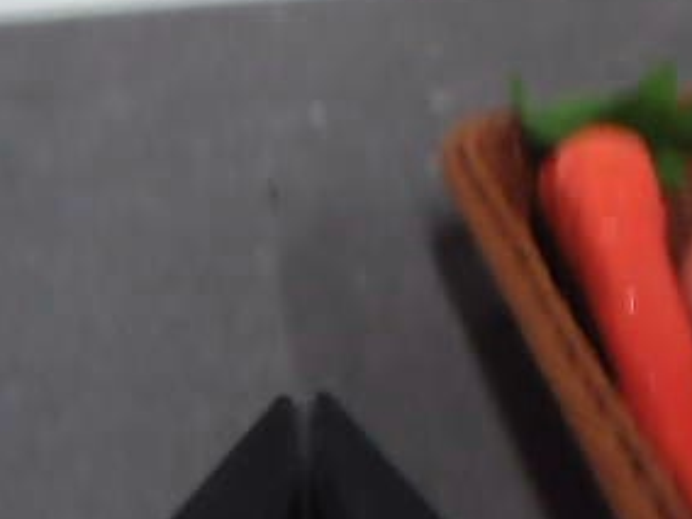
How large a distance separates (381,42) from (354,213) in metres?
0.205

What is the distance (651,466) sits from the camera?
25.4 centimetres

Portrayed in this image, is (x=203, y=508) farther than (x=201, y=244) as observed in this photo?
No

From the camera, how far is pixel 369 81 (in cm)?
61.1

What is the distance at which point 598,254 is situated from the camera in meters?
0.353

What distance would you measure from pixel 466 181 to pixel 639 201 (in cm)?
5.6

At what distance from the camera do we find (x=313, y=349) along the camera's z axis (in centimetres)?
40.5

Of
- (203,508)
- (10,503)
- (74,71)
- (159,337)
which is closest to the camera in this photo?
(203,508)

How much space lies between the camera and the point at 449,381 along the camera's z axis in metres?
0.387

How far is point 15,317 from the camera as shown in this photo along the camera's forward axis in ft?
1.414

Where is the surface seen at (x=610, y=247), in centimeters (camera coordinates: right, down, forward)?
(8.3, -0.4, 35.2)

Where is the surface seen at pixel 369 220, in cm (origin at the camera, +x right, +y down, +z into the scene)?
(1.0, -1.7, 48.2)

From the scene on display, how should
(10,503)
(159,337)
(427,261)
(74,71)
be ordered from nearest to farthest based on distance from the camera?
(10,503)
(159,337)
(427,261)
(74,71)

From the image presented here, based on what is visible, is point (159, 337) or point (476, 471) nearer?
point (476, 471)

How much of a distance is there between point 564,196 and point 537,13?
34.9cm

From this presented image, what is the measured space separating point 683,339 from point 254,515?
259 millimetres

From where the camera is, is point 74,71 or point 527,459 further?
point 74,71

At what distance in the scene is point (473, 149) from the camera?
1.281ft

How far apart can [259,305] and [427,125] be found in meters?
0.173

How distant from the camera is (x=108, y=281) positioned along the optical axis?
451mm

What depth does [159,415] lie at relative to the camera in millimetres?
378

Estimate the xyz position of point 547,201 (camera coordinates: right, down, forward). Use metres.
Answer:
(0.069, -0.020, 0.383)

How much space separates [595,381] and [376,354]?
0.434 feet
